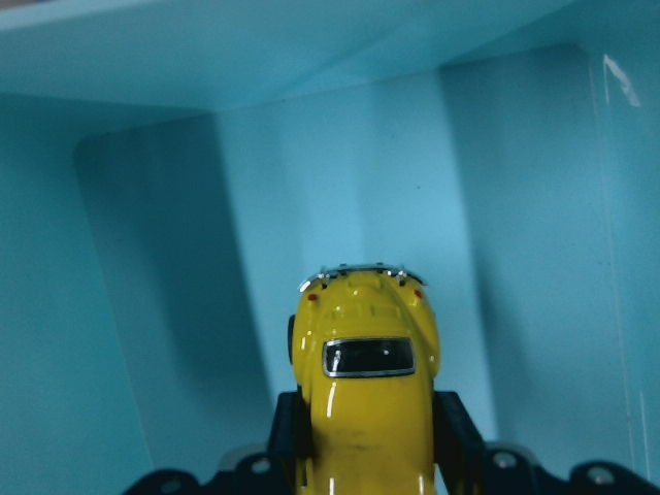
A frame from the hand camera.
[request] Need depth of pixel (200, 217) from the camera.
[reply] I'd estimate 203 millimetres.
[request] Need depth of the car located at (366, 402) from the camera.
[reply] I'd estimate 130 millimetres.
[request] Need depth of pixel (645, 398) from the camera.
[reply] I'd estimate 216 millimetres.
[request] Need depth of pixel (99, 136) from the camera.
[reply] I'd estimate 198 millimetres.
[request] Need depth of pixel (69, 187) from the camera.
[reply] I'd estimate 194 millimetres.
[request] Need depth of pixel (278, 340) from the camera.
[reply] I'd estimate 210 millimetres.
